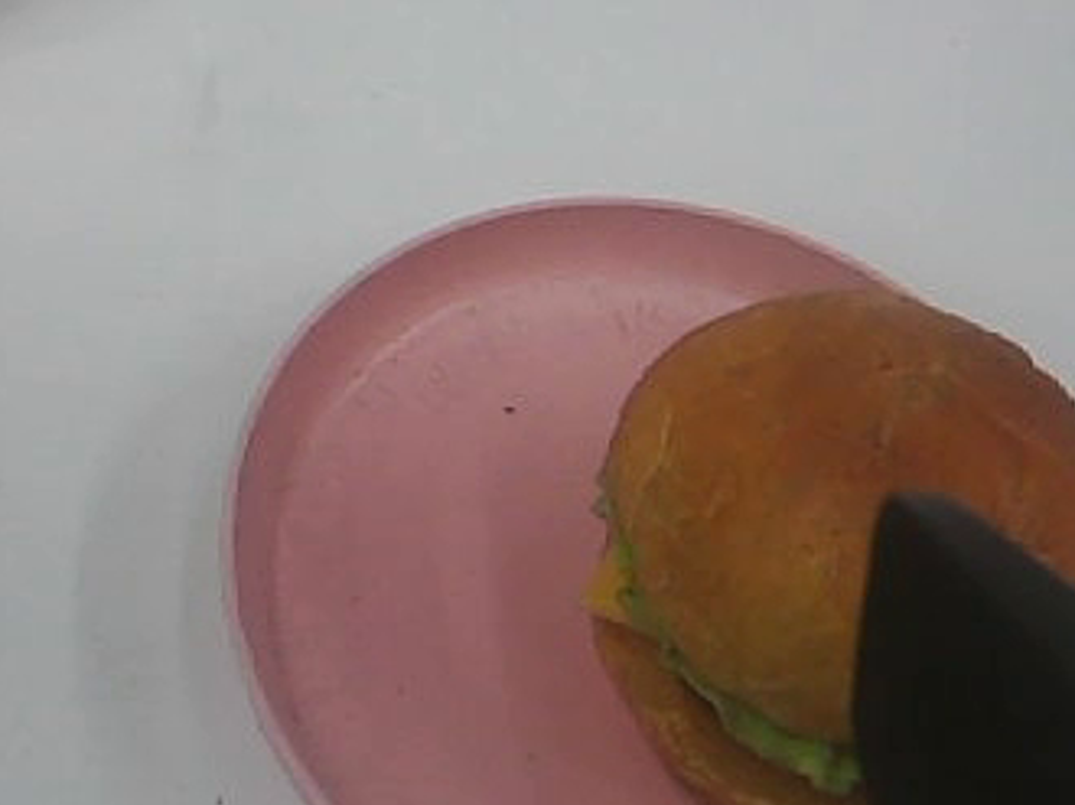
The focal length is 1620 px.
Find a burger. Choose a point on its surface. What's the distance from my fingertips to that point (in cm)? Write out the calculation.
Where the fingertips would meet: pixel (399, 592), depth ≈ 12.0 cm
Burger: pixel (822, 529), depth ≈ 29.8 cm
Forward = object depth - fingertip depth = 29.8 - 12.0 = 17.8 cm
Right of the fingertips ≈ 7.7 cm
Down from the fingertips ≈ 3.4 cm
Distance = sqrt(forward^2 + right^2 + down^2) = sqrt(17.8^2 + 7.7^2 + 3.4^2) = 19.7 cm
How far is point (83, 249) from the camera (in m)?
0.476
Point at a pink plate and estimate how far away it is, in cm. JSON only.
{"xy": [399, 591], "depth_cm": 39.0}
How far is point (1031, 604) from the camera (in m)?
0.099
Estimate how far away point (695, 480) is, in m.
0.316
